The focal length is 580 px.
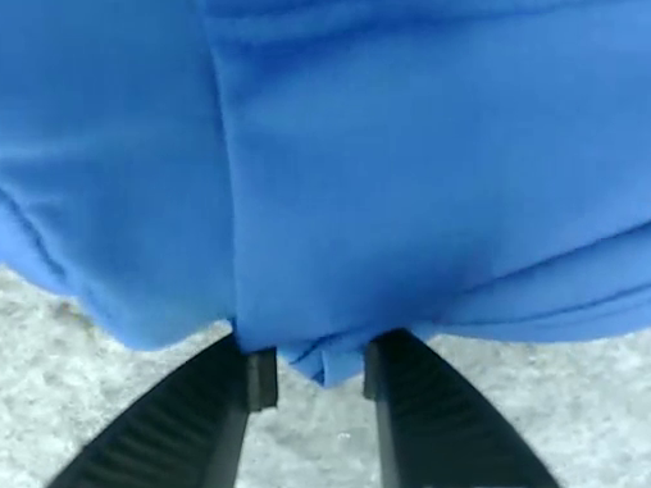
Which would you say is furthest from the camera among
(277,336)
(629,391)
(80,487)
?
(629,391)

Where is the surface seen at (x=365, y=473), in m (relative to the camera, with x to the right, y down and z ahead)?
(0.012, 0.071, 0.181)

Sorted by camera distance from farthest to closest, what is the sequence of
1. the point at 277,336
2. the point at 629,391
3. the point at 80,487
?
the point at 629,391
the point at 277,336
the point at 80,487

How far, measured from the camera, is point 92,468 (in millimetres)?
85

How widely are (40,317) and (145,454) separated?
2.25 inches

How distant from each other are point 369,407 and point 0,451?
10.4 cm

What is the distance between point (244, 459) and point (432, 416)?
91 millimetres

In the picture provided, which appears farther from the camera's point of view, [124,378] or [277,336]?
[124,378]

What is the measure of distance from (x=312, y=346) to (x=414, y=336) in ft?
0.07

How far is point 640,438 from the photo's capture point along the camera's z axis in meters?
0.18

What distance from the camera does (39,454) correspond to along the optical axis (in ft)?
0.53

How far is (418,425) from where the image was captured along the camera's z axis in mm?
96

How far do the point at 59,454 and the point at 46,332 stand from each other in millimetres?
50

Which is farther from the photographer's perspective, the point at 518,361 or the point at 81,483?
the point at 518,361

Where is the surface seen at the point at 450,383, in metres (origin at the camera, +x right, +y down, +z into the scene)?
(0.023, 0.026, 0.108)

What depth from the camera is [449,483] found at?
0.08 metres

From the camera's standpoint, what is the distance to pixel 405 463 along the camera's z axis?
0.287 ft

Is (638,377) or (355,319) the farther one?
(638,377)

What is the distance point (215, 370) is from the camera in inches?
4.42

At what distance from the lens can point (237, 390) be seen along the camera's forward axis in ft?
0.36

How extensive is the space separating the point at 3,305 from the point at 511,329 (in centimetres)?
11.3

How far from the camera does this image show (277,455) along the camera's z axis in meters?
0.17

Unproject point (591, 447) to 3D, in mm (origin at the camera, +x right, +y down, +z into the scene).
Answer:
(82, 63, 183)
